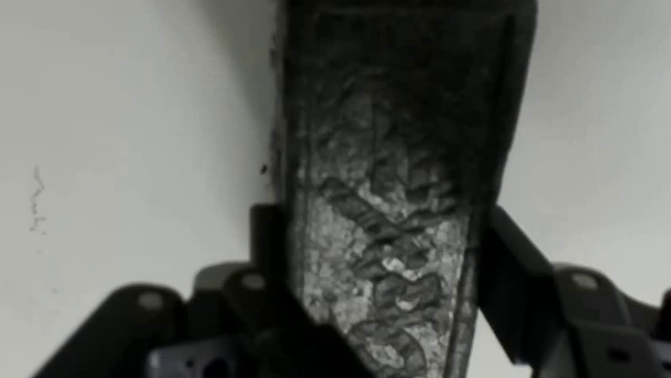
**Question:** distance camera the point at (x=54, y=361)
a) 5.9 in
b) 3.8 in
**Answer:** b)

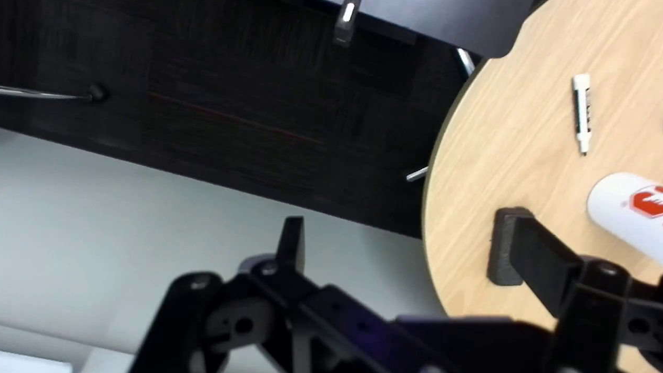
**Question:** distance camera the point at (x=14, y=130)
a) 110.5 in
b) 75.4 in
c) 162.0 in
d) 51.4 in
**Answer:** d)

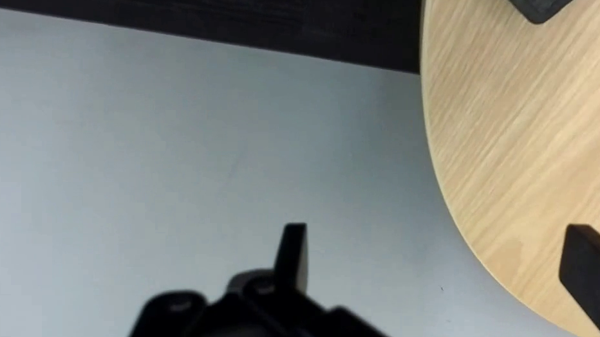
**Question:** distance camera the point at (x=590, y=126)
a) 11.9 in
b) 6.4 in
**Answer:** a)

